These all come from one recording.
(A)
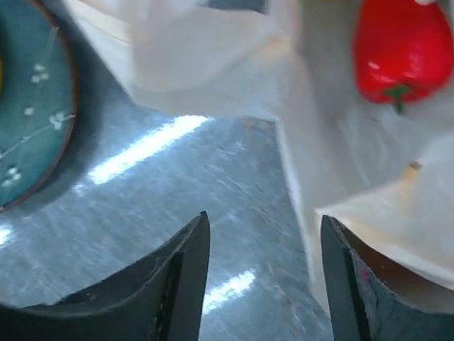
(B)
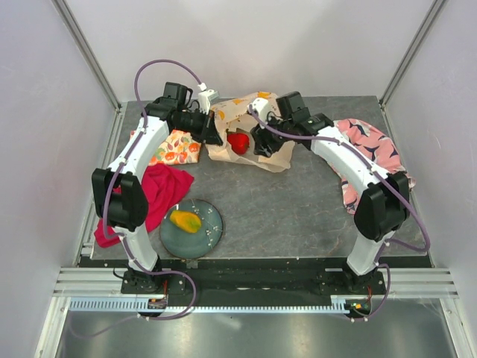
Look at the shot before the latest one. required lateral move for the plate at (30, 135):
Left
